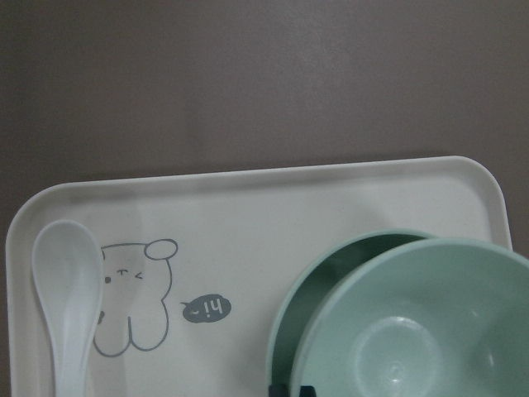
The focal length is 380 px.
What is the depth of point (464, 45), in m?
0.286
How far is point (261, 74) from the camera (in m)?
0.256
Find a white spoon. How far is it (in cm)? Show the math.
Location: (67, 281)
Edges: (42, 310), (99, 307)
Span in the image = √((99 − 42)² + (310 − 307)²) = 57 px
True span ≈ 2.9 cm
Depth = focal length × true span / span in the image = 380 × 2.9 / 57 = 19.3 cm
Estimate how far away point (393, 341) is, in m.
0.201
